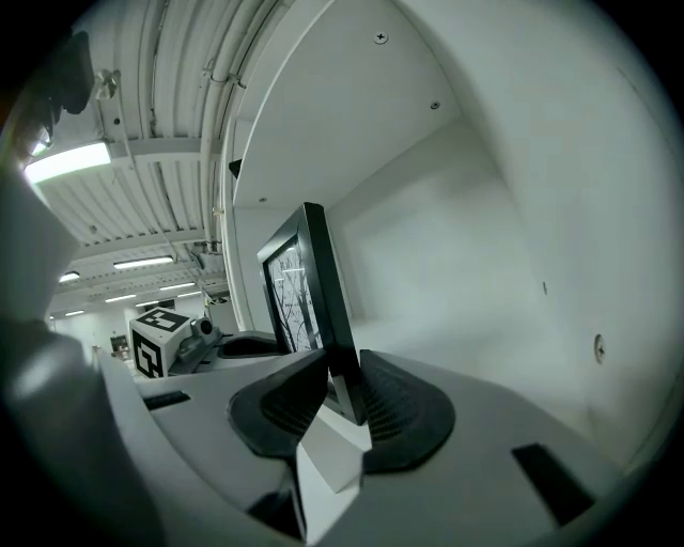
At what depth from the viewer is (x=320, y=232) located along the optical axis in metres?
0.10

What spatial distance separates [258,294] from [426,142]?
409 millimetres

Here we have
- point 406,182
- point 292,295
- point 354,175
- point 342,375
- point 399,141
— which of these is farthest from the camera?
point 354,175

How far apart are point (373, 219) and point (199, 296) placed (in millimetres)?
4691

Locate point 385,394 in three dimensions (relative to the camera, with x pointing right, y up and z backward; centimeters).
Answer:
(2.3, -6.6, -7.2)

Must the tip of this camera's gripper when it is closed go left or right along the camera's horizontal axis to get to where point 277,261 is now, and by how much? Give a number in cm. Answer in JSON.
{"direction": "left", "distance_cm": 5.1}

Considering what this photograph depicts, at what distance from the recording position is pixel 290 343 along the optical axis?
0.459 feet

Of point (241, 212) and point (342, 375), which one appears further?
point (241, 212)

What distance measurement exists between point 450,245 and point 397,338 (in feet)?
0.72

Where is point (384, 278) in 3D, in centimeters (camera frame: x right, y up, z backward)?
(8.7, -1.5, -33.1)

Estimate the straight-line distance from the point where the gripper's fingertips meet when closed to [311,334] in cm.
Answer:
2.0

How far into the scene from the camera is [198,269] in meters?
3.05

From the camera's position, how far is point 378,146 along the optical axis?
0.23 meters

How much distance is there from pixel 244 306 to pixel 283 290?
0.19m

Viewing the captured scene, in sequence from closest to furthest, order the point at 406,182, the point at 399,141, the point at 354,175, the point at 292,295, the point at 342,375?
1. the point at 342,375
2. the point at 292,295
3. the point at 399,141
4. the point at 406,182
5. the point at 354,175

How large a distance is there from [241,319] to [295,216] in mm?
263

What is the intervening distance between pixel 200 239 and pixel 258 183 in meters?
3.27

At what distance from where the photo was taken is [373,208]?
1.051 feet

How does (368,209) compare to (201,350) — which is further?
(368,209)

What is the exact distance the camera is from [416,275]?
27.7cm

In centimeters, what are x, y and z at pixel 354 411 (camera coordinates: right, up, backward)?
(0.8, -10.4, -9.6)

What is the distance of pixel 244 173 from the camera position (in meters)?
0.21

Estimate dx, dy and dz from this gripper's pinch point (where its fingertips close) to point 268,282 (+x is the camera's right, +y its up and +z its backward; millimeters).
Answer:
(-64, 42, -40)

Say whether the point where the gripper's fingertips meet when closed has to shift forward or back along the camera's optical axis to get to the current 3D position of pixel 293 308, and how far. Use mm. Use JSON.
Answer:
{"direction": "forward", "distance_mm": 21}

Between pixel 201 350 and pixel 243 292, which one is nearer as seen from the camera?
pixel 201 350

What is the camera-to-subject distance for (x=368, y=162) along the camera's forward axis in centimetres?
26.4

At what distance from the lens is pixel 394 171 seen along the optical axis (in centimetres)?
26.8
